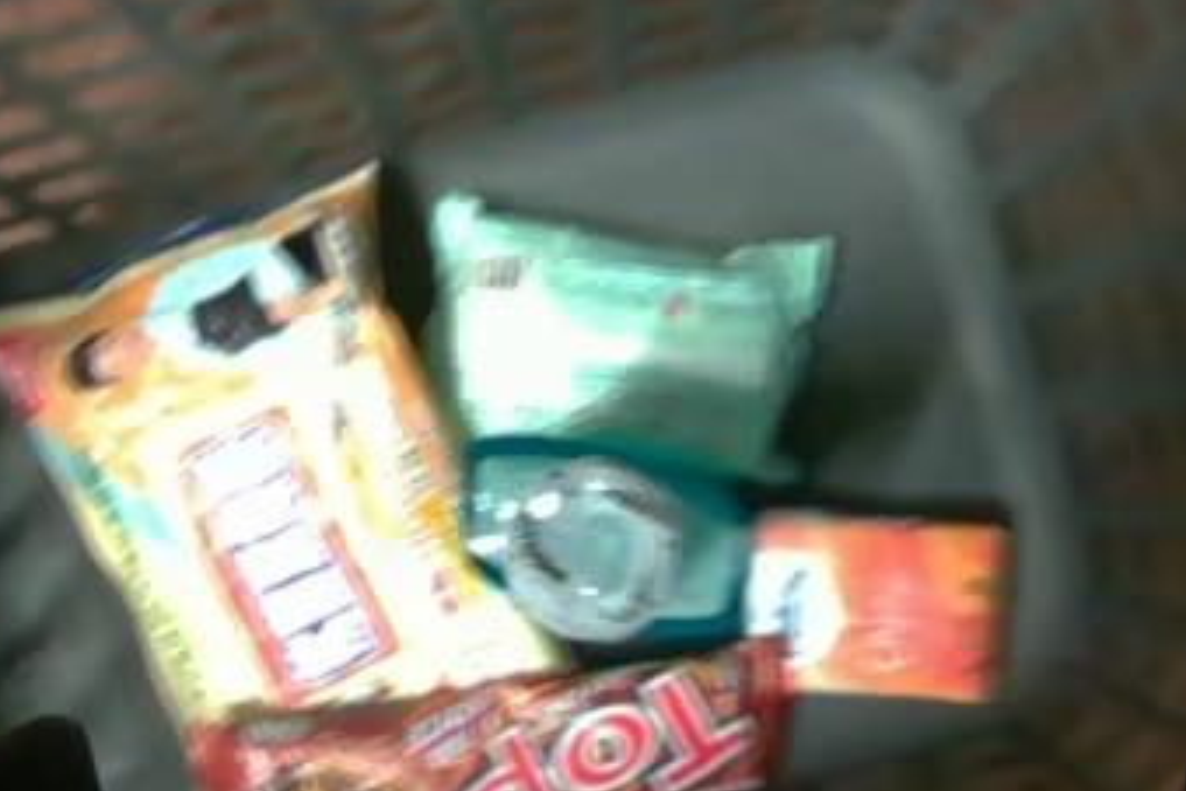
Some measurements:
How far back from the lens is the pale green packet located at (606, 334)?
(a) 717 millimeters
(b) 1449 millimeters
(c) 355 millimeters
c
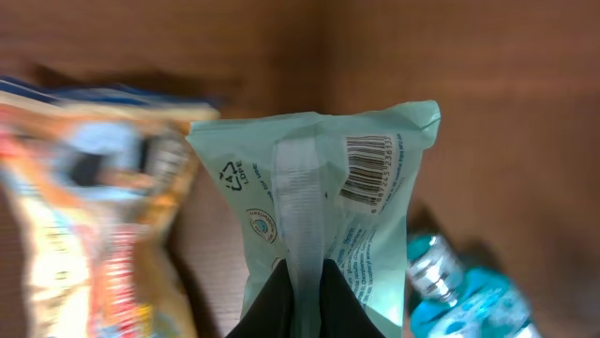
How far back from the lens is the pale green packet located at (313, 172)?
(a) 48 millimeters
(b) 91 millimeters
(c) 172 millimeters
b
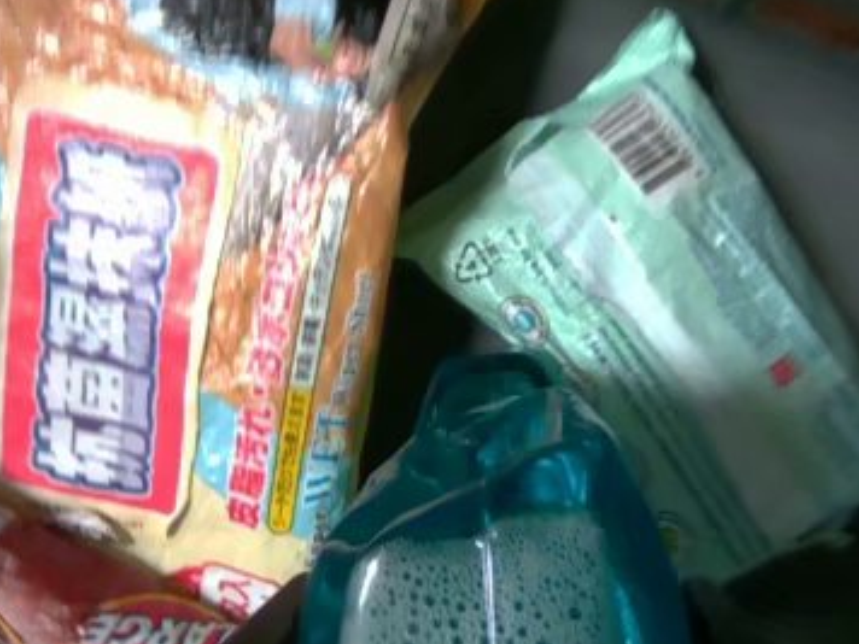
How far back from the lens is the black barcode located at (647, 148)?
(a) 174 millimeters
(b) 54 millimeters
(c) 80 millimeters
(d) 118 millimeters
a
